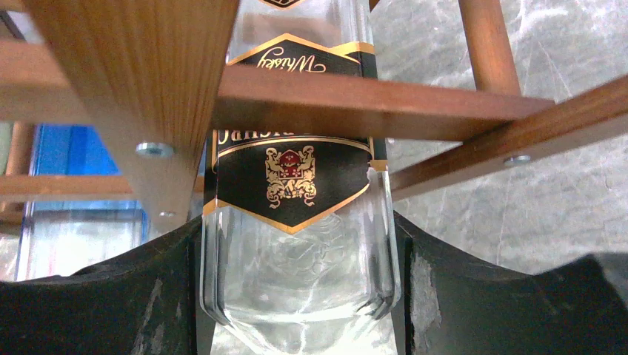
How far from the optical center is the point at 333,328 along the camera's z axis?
98 millimetres

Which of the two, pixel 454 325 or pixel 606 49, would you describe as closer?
pixel 454 325

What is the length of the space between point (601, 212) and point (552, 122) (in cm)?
10.7

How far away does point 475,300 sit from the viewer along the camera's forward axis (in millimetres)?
61

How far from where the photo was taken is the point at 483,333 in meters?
0.060

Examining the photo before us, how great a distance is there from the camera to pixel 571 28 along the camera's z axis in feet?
0.580

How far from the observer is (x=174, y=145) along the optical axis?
0.269ft

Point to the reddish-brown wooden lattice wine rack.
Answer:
[134, 82]

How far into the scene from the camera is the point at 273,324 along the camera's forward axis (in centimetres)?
9.4

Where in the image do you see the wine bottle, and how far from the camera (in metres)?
(296, 186), 0.102 metres

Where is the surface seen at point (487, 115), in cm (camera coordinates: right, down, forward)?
(4.9, -1.8, 9.3)

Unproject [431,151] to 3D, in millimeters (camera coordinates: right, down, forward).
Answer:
(68, -15, 194)

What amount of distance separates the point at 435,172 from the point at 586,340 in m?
0.088

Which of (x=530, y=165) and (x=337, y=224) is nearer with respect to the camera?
(x=337, y=224)

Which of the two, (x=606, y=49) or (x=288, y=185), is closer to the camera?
(x=288, y=185)

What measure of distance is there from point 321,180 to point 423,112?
0.037m

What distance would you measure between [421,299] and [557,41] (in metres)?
0.174

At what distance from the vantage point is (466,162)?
11.1 centimetres

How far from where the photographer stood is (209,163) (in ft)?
0.349
